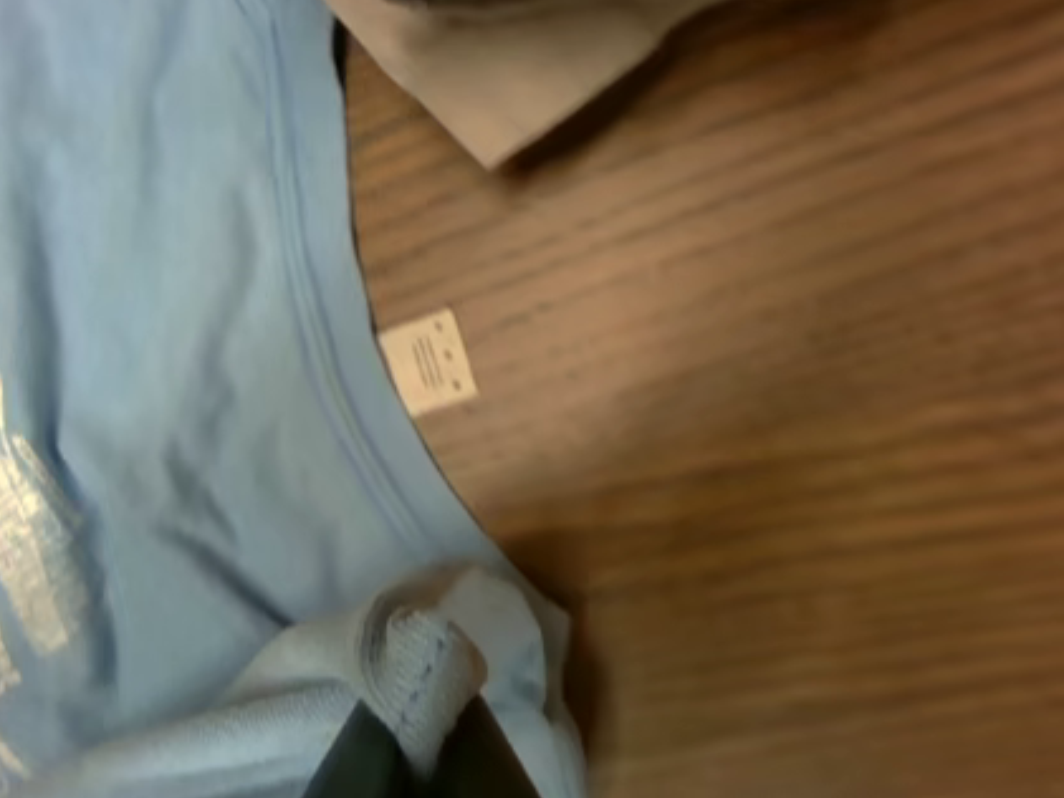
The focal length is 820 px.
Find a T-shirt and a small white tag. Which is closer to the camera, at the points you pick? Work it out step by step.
T-shirt: pixel (26, 458), depth ≈ 27.4 cm
Small white tag: pixel (423, 352), depth ≈ 23.9 cm
Compare the depths: 23.9 < 27.4
Closer: small white tag
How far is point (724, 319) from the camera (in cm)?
21.9
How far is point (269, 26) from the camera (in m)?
0.245
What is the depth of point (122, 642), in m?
0.270
